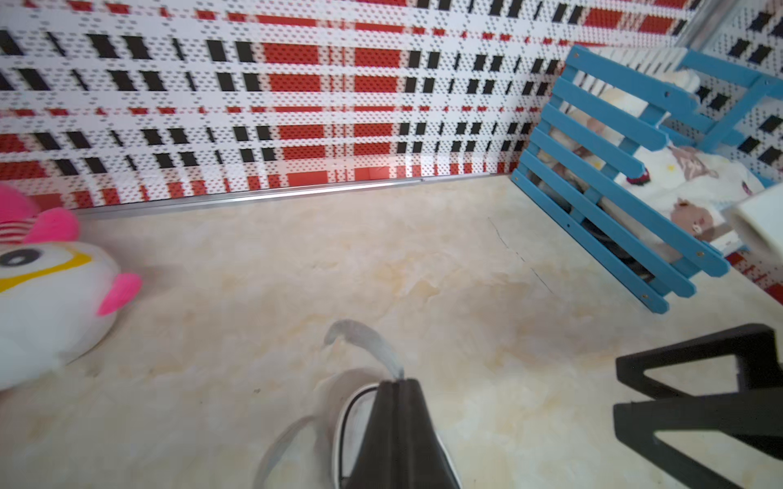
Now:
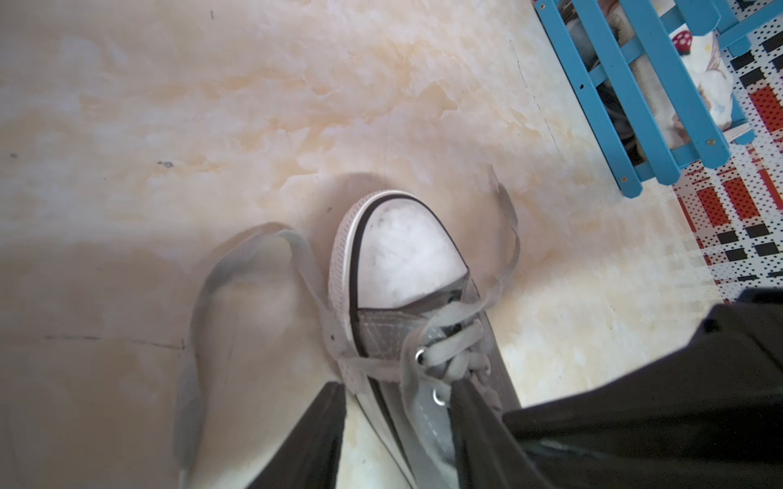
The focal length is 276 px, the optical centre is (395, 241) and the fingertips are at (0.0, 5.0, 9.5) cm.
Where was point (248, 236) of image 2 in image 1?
[292, 429]
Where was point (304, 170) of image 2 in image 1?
[328, 373]
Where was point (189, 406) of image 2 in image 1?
out of view
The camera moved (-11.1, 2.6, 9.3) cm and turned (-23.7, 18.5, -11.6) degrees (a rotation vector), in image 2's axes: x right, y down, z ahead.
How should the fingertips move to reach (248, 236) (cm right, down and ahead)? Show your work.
In image 1: (292, 429)
Lens distortion: small
With the camera's turn undone = (292, 429) rotated by (23.7, -18.5, 11.6) degrees = (174, 280)
Disparity in x = 174 − 248 = -74 px
Pixels from centre = 174 − 395 = -221 px
Depth = (focal length × move right − pixels from centre × move ahead) / disparity = (276 × (-11.1) − (-221) × 9.3) / (-74) = (-3063.6 − (-2055.3)) / (-74) = -1008.3 / (-74) = 13.6 cm
Right of the camera = (x − centre x) × depth / focal length = (248 − 395) × 13.6 / 276 = -7.2 cm
Down from the camera = (y − centre y) × depth / focal length = (236 − 241) × 13.6 / 276 = -0.2 cm
From the fingertips = (right, down, depth) − fingertips = (-7.2, -0.2, 13.6) − (0.0, 5.0, 9.5) = (-7.2, -5.2, 4.1) cm
Would the fingertips close on that exact spot? no
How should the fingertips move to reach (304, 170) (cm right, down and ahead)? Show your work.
In image 1: (328, 373)
Lens distortion: small
With the camera's turn undone = (328, 373) rotated by (23.7, -18.5, 11.6) degrees = (217, 233)
Disparity in x = 217 − 304 = -87 px
Pixels from centre = 217 − 395 = -178 px
Depth = (focal length × move right − pixels from centre × move ahead) / disparity = (276 × (-11.1) − (-178) × 9.3) / (-87) = (-3063.6 − (-1655.4)) / (-87) = -1408.2 / (-87) = 16.2 cm
Right of the camera ≈ -5.4 cm
Down from the camera ≈ -3.9 cm
From the fingertips = (right, down, depth) − fingertips = (-5.4, -3.9, 16.2) − (0.0, 5.0, 9.5) = (-5.4, -8.9, 6.7) cm
Would the fingertips close on that exact spot? no
